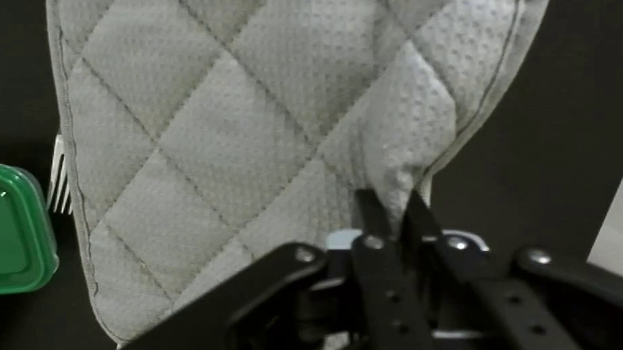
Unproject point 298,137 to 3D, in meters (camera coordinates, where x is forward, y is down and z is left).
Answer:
(0.178, -0.014, 0.005)

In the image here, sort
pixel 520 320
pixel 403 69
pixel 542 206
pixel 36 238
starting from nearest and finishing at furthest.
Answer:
pixel 520 320, pixel 403 69, pixel 36 238, pixel 542 206

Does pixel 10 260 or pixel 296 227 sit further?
pixel 10 260

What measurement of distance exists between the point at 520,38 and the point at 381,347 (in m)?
0.111

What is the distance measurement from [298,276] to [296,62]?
0.085 meters

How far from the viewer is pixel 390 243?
0.428 ft

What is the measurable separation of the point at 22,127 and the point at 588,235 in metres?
0.402

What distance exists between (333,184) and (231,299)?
0.261 ft

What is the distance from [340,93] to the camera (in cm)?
16.9

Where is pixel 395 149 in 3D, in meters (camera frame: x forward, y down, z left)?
(0.159, -0.008, -0.027)

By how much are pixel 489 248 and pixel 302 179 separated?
0.233 metres

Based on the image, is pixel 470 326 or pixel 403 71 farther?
pixel 403 71

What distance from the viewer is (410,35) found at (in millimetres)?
158

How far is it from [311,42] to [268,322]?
97 millimetres

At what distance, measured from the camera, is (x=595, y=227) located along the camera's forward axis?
360 mm

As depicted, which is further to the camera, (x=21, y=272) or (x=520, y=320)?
(x=21, y=272)

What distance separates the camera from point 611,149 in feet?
1.119

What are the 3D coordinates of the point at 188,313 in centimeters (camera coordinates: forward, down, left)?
(9.8, 2.8, 2.4)

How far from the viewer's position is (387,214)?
157mm

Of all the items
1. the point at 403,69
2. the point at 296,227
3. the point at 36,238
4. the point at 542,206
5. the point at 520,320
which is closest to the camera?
the point at 520,320

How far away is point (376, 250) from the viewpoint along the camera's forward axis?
0.408ft

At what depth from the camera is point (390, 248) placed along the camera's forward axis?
0.416 ft

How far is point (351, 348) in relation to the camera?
9.5cm
